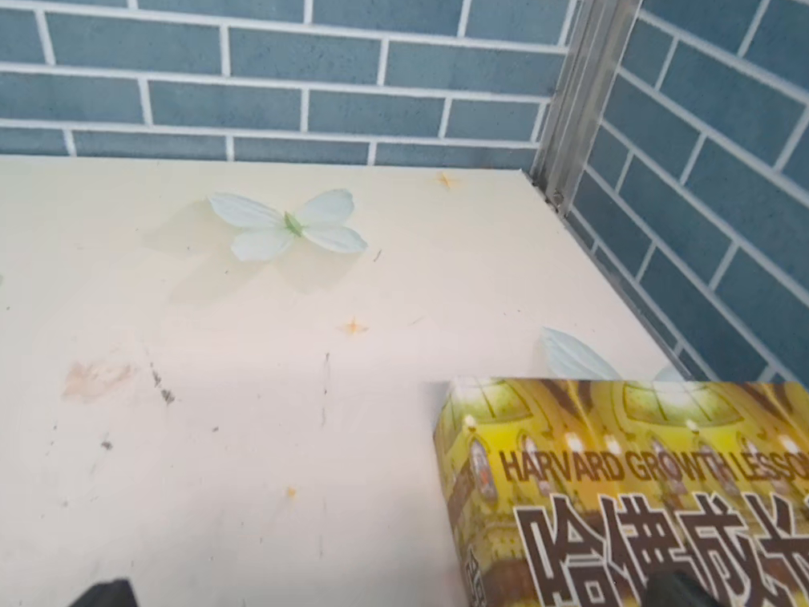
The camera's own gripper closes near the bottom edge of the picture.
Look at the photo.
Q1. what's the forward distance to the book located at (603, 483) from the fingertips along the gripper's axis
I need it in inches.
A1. 3.5

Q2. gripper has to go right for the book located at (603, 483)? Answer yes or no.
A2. yes

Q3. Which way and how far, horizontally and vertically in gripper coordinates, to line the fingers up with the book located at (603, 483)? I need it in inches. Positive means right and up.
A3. [3.3, -2.5]

